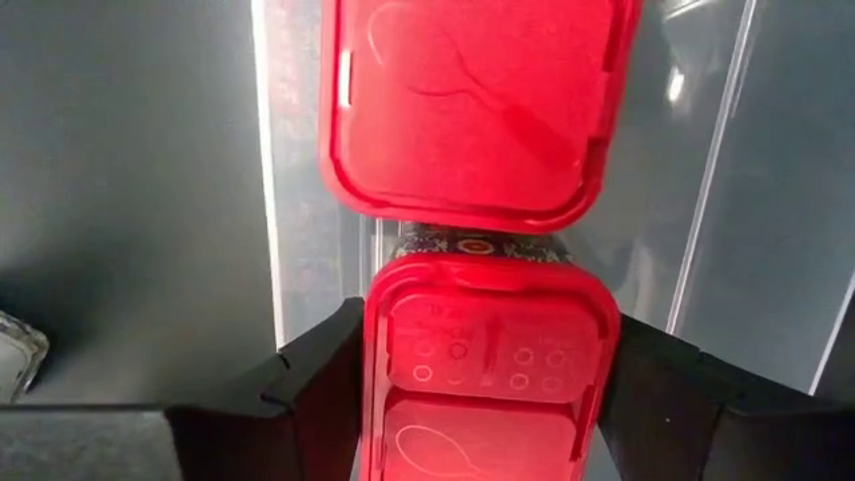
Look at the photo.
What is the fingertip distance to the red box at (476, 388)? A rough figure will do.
Approximately 31 millimetres
